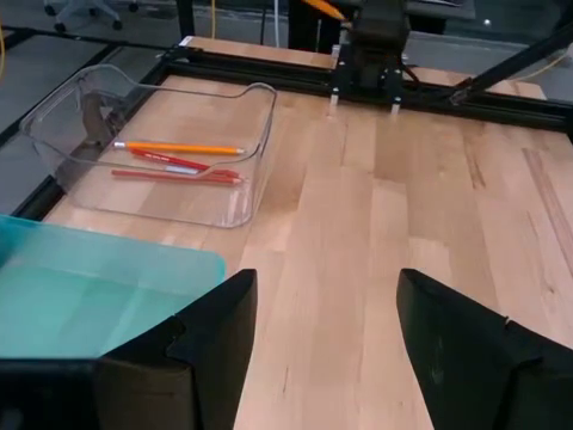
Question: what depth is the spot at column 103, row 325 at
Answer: The depth is 37.0 centimeters.

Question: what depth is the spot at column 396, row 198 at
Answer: The depth is 52.0 centimeters.

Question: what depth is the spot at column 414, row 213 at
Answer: The depth is 50.1 centimeters.

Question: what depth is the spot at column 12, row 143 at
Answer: The depth is 191.9 centimeters.

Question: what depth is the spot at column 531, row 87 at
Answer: The depth is 76.5 centimeters.

